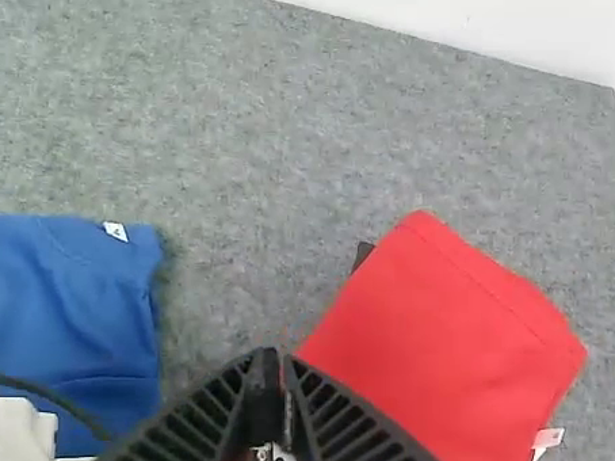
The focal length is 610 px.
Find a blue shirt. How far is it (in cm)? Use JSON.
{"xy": [48, 294], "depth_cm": 34.5}
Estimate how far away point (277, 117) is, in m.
0.46
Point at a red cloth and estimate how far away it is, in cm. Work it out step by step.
Pixel: (439, 335)
Endpoints: (357, 271), (543, 426)
Size in the image = √((543 − 357)² + (426 − 271)²) = 242 px
Real size ≈ 13.7 cm
Depth = focal length × real size ÷ size in the image = 610 × 13.7 ÷ 242 = 34.5 cm
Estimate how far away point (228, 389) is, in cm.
11.9
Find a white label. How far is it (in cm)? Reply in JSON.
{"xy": [114, 229], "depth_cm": 37.1}
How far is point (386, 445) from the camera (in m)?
0.10
